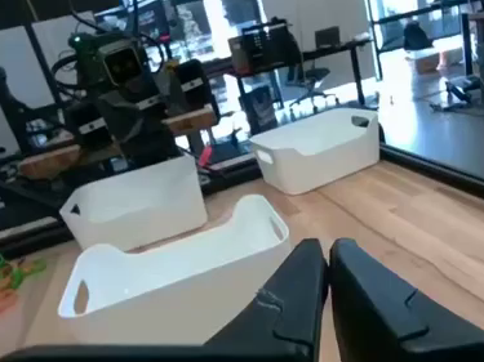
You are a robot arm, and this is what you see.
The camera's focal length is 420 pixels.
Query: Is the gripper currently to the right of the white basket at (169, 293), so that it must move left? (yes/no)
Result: Yes.
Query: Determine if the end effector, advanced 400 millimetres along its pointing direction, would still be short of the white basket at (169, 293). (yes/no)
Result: No.
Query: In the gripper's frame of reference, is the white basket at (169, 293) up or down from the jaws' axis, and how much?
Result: 136 millimetres down.
